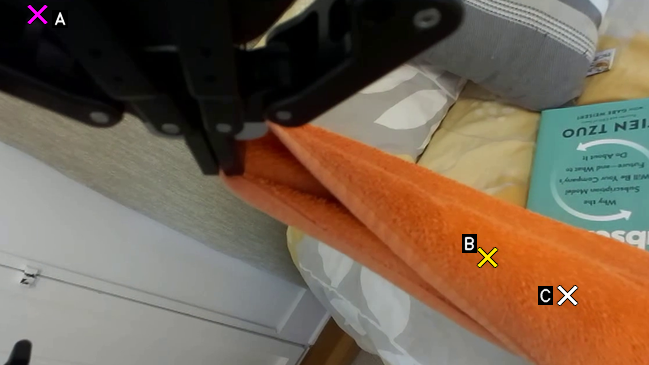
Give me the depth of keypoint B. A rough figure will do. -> Around 17 centimeters.
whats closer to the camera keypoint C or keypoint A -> Keypoint A.
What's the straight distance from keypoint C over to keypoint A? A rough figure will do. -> Around 19 centimeters.
